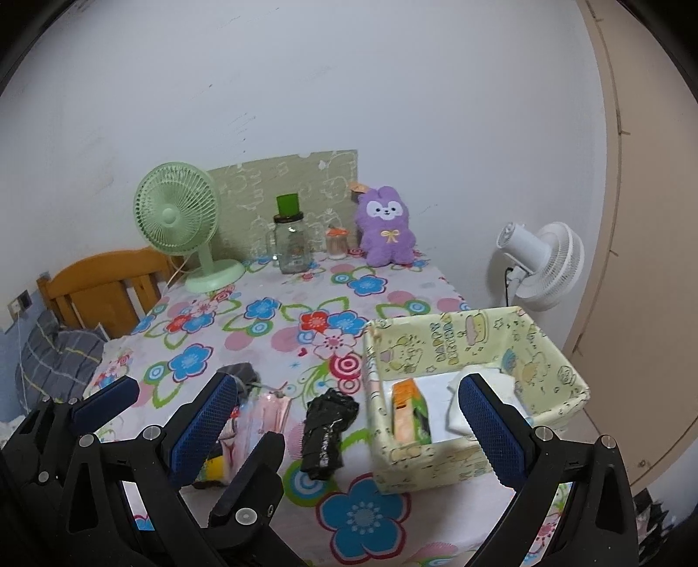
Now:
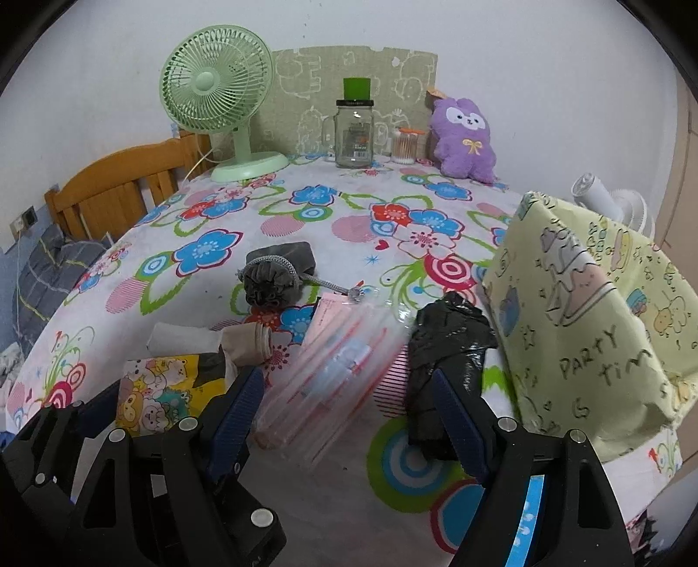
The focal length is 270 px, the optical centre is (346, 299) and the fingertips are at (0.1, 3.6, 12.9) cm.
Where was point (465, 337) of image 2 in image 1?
[326, 417]
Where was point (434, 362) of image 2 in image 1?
[310, 430]
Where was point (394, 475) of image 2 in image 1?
[296, 488]
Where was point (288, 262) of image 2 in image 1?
[237, 379]
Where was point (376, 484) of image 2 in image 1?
[287, 493]
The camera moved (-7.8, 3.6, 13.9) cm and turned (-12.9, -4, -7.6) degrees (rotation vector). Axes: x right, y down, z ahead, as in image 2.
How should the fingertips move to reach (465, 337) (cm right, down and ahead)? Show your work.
In image 1: (326, 417)
Lens distortion: too large to triangulate
Depth by eye ≈ 13.4 cm
Right of the camera ≈ 6.4 cm
Down from the camera ≈ 2.1 cm
From the fingertips = (right, down, depth) - fingertips = (6.4, 2.1, 13.4) - (0.1, 3.6, 12.9) = (6.3, -1.5, 0.5) cm
Between the fingers? no
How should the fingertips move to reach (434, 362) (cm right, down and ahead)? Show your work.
In image 1: (310, 430)
Lens distortion: too large to triangulate
Depth by eye ≈ 13.6 cm
Right of the camera ≈ 4.7 cm
Down from the camera ≈ 3.4 cm
From the fingertips = (right, down, depth) - fingertips = (4.7, 3.4, 13.6) - (0.1, 3.6, 12.9) = (4.6, -0.2, 0.7) cm
Between the fingers? maybe
